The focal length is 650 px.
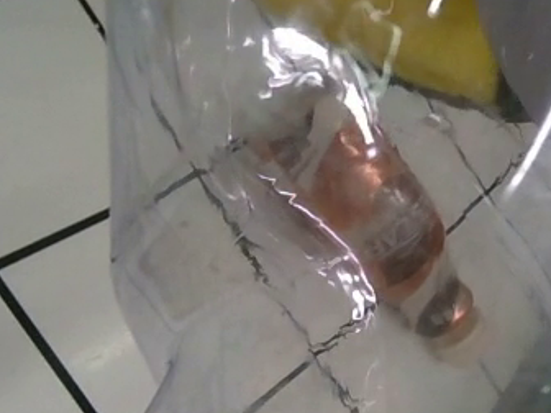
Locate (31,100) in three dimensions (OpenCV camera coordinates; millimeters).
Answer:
(-95, -41, 278)

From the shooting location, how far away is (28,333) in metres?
0.240

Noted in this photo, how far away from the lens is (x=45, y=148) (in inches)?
10.72

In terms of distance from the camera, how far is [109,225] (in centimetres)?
27.4

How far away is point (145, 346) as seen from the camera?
0.853ft

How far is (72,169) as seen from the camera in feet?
0.902

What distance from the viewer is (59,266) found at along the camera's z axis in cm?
25.5

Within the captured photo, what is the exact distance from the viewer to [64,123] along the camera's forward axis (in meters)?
0.282

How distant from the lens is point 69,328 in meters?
0.247

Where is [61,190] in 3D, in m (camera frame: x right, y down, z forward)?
(-0.082, -0.005, 0.269)

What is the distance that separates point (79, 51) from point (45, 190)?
0.231 feet

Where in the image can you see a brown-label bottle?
(391, 226)
